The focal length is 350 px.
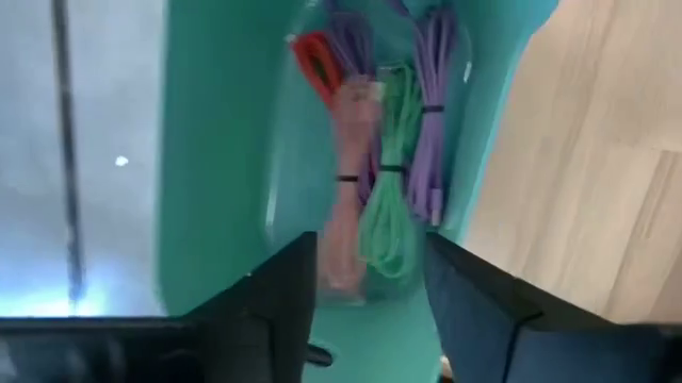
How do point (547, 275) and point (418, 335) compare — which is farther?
point (547, 275)

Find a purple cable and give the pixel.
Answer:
(432, 128)

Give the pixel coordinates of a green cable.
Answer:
(389, 202)

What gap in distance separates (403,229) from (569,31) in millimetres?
185

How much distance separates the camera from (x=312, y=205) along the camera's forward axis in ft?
1.05

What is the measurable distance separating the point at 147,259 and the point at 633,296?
1.584ft

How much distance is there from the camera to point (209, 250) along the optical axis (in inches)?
9.79

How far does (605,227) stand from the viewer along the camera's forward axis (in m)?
0.26

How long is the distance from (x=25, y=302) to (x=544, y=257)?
26.31 inches

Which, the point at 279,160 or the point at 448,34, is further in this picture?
the point at 279,160

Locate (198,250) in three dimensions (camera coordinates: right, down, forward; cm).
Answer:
(-10.1, 3.9, 24.1)

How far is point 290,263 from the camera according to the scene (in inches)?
3.23

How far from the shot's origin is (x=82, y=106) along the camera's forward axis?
0.39 m

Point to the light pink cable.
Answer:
(345,185)

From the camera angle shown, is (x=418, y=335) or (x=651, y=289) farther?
(x=651, y=289)

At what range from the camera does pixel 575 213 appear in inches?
10.45

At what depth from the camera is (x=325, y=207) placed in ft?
1.04

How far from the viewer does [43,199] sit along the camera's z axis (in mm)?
438

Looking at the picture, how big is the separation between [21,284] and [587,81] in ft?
2.33

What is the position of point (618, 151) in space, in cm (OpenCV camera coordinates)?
(20.0, -3.1, 24.8)
